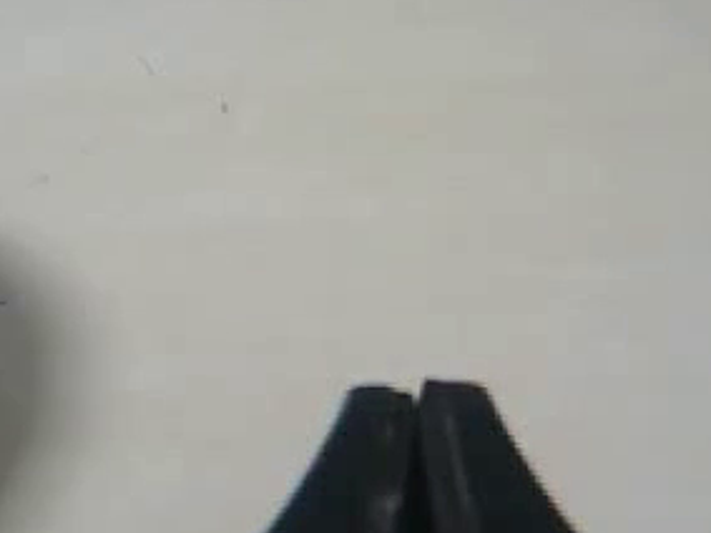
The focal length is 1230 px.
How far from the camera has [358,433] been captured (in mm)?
106

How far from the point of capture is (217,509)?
35.8 cm

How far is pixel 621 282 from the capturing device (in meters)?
0.422

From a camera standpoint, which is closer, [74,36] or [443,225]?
[443,225]

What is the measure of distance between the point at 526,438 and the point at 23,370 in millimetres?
162

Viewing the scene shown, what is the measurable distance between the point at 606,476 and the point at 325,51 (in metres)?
0.276

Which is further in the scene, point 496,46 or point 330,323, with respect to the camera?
point 496,46

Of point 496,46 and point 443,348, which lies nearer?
point 443,348

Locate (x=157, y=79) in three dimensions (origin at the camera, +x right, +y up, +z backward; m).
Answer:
(-0.089, 0.084, -0.554)

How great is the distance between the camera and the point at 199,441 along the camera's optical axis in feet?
1.242

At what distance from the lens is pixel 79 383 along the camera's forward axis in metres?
0.401

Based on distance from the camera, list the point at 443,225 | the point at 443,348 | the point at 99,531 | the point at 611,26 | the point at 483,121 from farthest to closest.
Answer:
the point at 611,26
the point at 483,121
the point at 443,225
the point at 443,348
the point at 99,531

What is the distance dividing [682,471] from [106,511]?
16.2 centimetres

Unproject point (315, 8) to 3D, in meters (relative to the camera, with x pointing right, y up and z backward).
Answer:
(-0.020, 0.127, -0.602)

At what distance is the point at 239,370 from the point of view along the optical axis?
15.80 inches

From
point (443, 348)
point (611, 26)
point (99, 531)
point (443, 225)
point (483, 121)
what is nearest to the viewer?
point (99, 531)

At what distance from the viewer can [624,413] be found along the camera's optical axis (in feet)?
1.231

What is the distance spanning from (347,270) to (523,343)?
0.071 metres

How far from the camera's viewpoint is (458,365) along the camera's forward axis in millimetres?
395

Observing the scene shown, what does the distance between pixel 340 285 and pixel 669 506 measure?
138 mm

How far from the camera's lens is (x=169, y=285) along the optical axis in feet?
1.436

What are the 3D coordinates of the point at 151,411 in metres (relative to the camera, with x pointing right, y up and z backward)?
(-0.062, -0.044, -0.390)

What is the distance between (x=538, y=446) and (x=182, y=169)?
19.8cm
